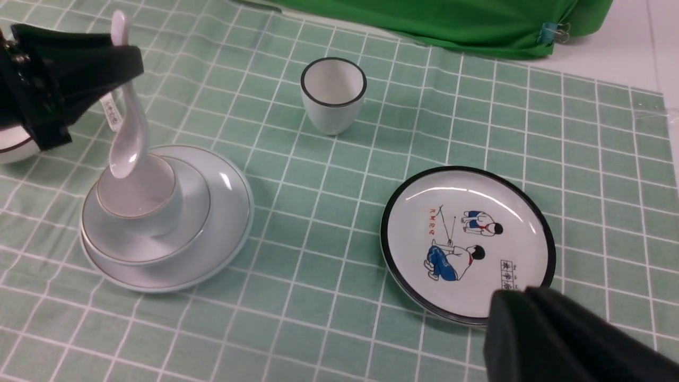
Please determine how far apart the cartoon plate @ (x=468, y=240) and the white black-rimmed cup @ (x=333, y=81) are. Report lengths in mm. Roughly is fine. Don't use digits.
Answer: Two hundred forty-nine millimetres.
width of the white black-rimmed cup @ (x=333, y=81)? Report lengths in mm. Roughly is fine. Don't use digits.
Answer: Seventy-two millimetres.
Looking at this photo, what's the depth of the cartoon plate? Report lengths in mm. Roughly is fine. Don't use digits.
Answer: Five hundred forty-eight millimetres.
